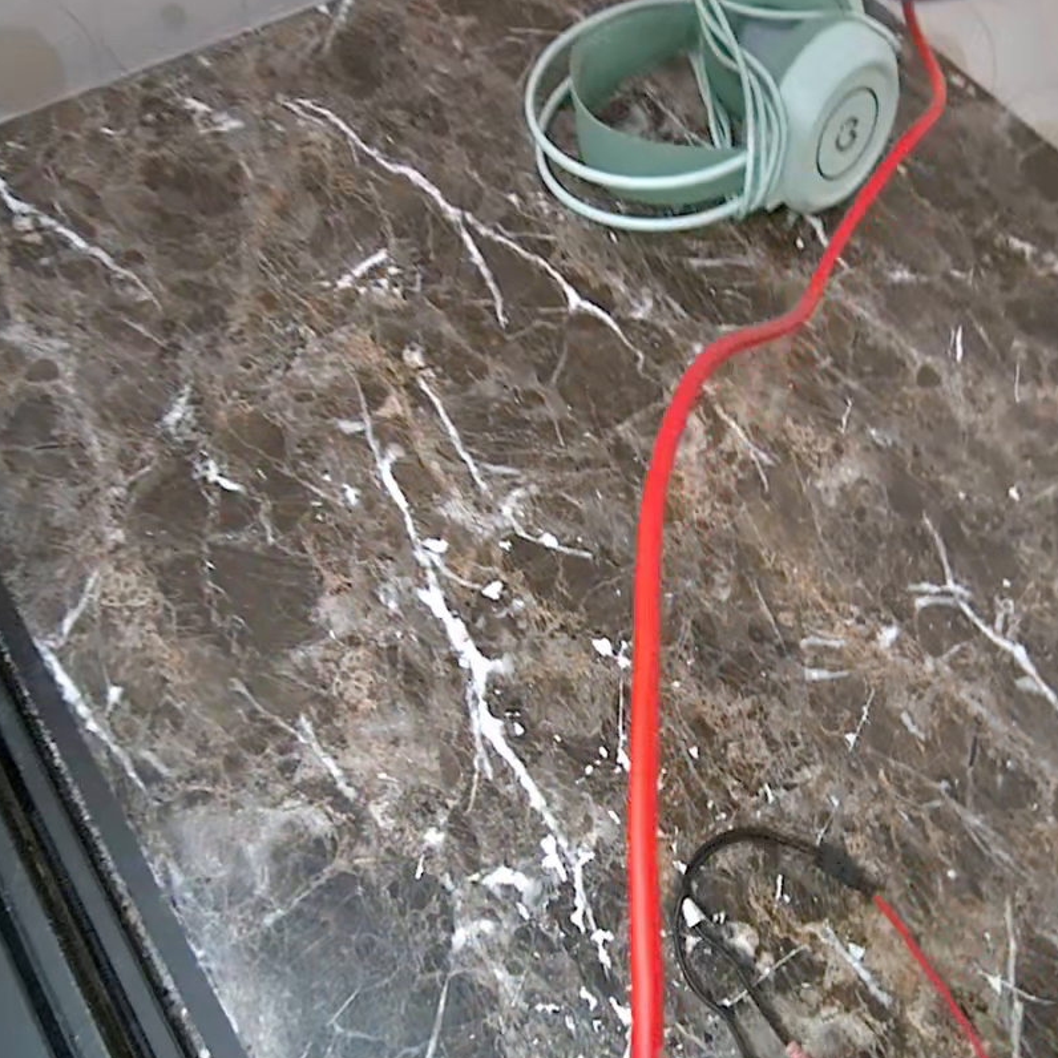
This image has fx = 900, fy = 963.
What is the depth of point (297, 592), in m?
0.45
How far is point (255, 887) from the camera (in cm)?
38.8
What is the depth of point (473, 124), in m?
0.60
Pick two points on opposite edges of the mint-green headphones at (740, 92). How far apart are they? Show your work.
Physical span ≈ 23.7 cm
Edge pixels: (528, 121), (898, 72)
Apparent span = √((898 - 528)² + (121 - 72)²) = 373 px
